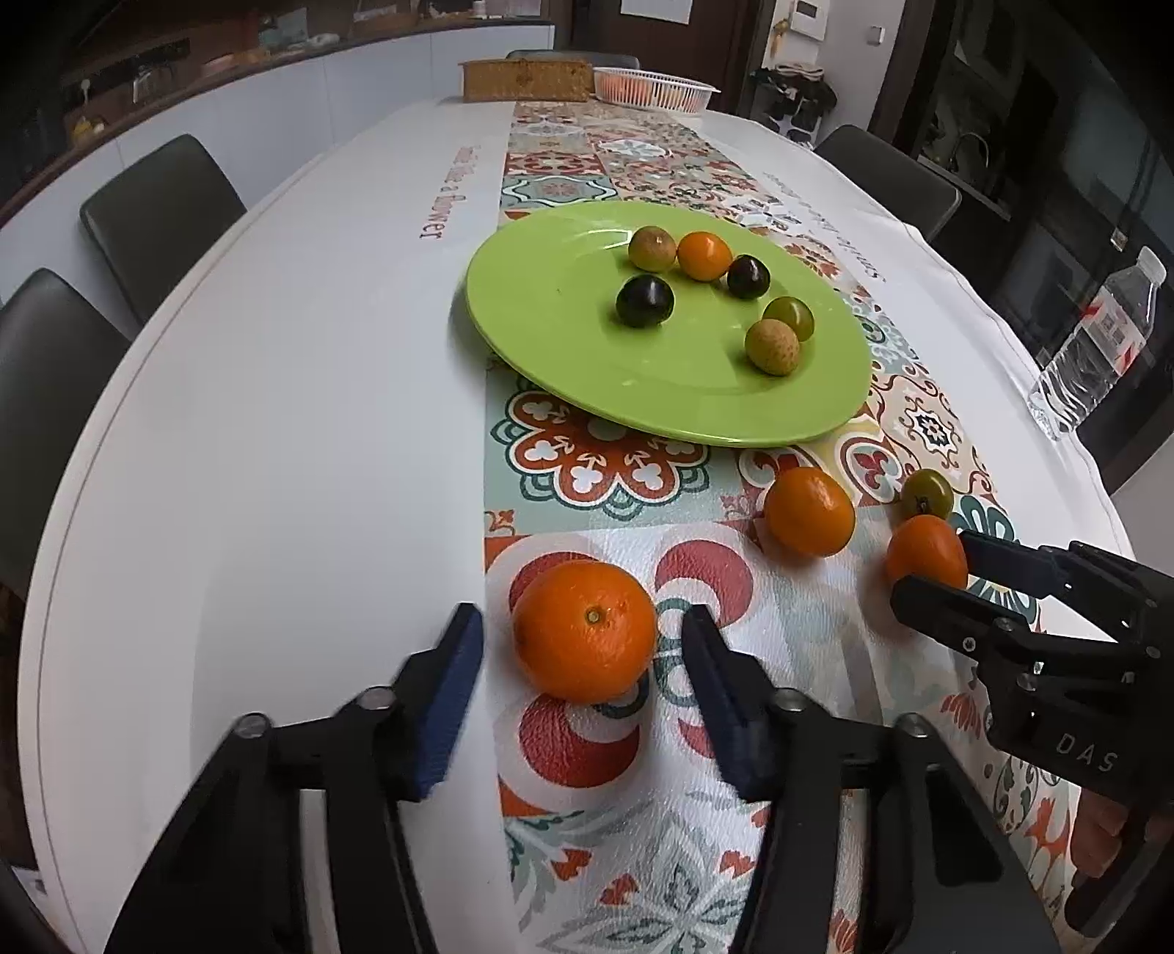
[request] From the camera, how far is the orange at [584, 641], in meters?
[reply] 0.103 meters
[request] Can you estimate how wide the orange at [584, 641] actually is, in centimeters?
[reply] 3.7 centimeters
